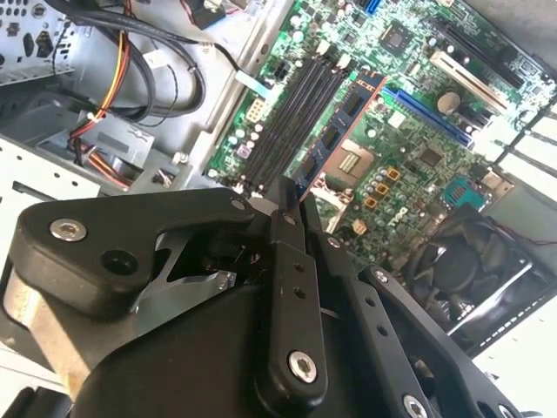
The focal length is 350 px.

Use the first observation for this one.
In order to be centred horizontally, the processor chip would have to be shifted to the left.
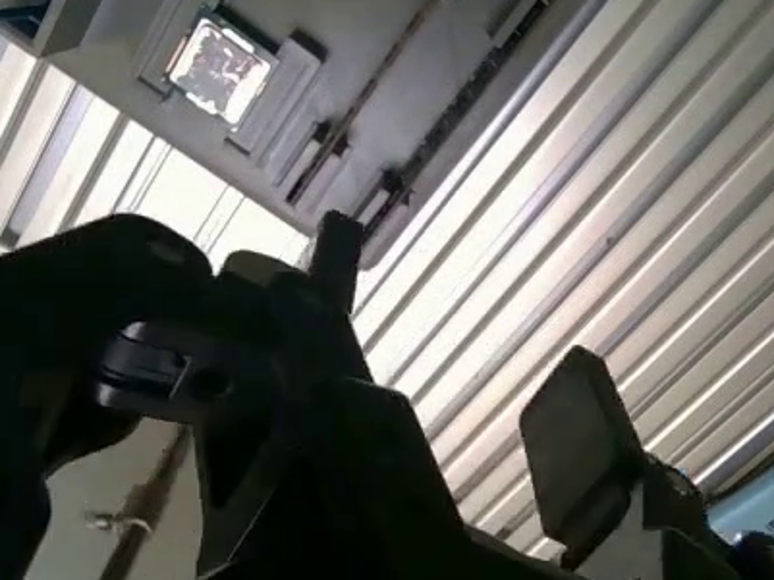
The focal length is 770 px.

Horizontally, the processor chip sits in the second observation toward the left.
